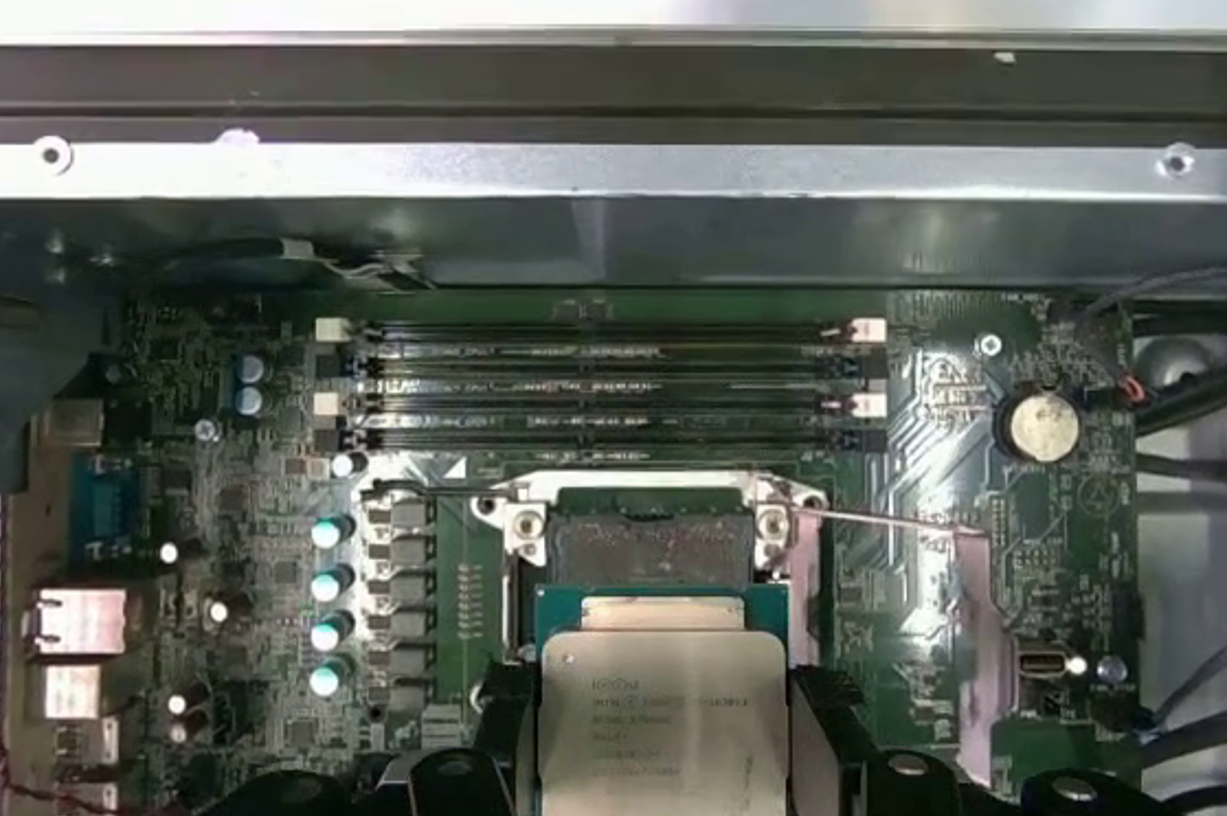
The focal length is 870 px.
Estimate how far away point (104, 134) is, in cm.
10.6
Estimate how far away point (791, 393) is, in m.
0.25
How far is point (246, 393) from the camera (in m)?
0.25
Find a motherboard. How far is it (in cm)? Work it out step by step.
Position in the image: (347, 488)
Opposite edges: (71, 553), (1135, 533)
Size in the image = sqrt((1135 - 71)**2 + (553 - 533)**2) = 1064 px
Real size ~ 30.6 cm
Distance = focal length * real size / size in the image = 870 * 30.6 / 1064 = 25.0 cm
